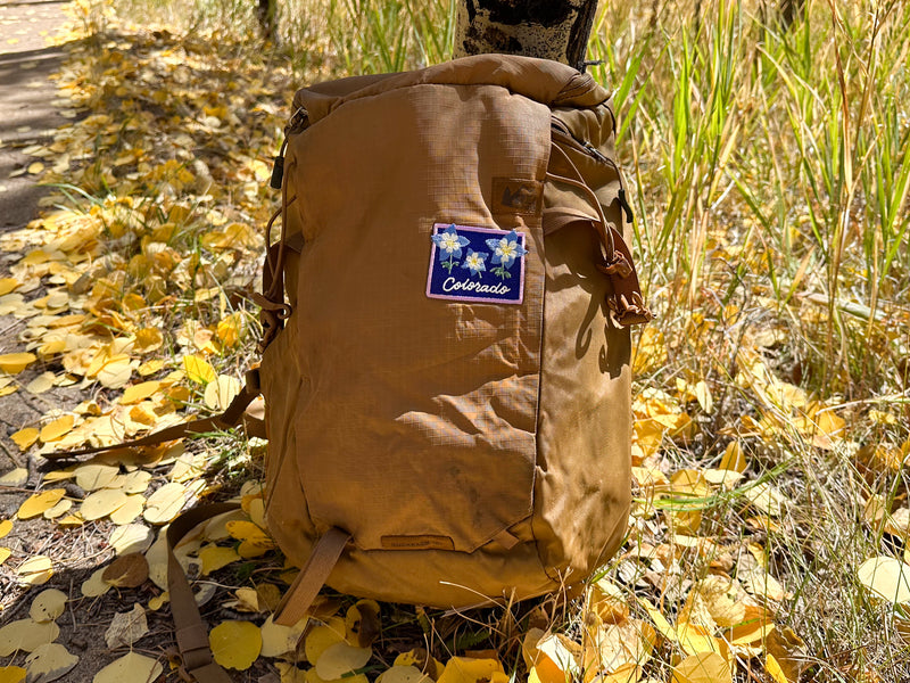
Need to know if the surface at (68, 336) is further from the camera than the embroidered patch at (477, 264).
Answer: yes
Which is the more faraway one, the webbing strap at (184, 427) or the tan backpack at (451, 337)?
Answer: webbing strap
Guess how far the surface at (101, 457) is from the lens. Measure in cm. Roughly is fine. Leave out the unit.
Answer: 109
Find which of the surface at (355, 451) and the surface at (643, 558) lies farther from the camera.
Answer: surface at (643, 558)
